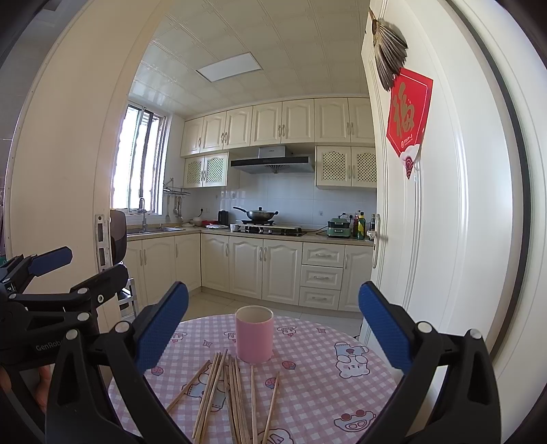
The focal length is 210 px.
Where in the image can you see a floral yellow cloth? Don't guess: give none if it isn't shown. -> none
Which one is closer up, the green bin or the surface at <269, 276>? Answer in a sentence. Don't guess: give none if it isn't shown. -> none
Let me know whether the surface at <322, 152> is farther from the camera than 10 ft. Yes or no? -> No.
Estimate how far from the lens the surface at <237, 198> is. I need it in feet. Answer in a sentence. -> The depth at the surface at <237, 198> is 9 ft.
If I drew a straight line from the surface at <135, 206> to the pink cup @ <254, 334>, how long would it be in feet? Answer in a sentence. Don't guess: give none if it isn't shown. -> The straight-line distance between the surface at <135, 206> and the pink cup @ <254, 334> is 8 ft.
